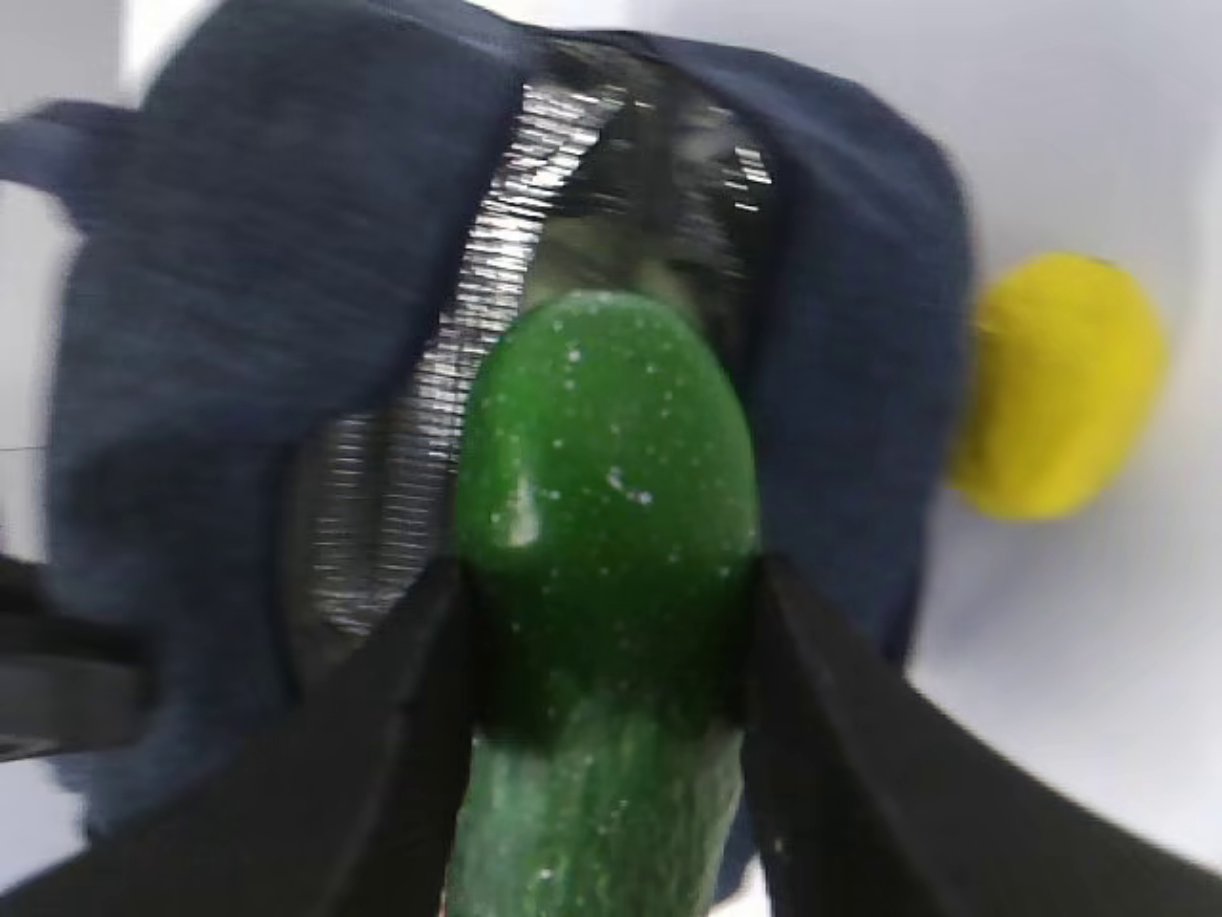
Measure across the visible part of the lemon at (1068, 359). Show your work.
True span ~ 6.3 cm
Endpoints: (1041, 518), (1086, 256)
Span in the image = sqrt((1086 - 1041)**2 + (518 - 256)**2) = 266 px
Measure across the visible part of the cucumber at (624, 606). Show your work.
True span ~ 3.2 cm
Endpoints: (478, 603), (745, 609)
Span in the image = sqrt((745 - 478)**2 + (609 - 603)**2) = 267 px
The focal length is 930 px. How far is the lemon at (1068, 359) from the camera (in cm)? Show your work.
Distance = focal length * true span / span in the image = 930 * 6.3 / 266 = 22.0 cm
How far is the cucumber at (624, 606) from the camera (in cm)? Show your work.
Distance = focal length * true span / span in the image = 930 * 3.2 / 267 = 11.1 cm
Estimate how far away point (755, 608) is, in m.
0.11
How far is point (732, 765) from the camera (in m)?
0.12
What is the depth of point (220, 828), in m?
0.07
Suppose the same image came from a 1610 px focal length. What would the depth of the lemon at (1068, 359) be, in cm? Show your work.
Distance = focal length * true span / span in the image = 1610 * 6.3 / 266 = 38.1 cm
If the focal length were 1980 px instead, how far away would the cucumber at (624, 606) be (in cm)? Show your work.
Distance = focal length * true span / span in the image = 1980 * 3.2 / 267 = 23.7 cm
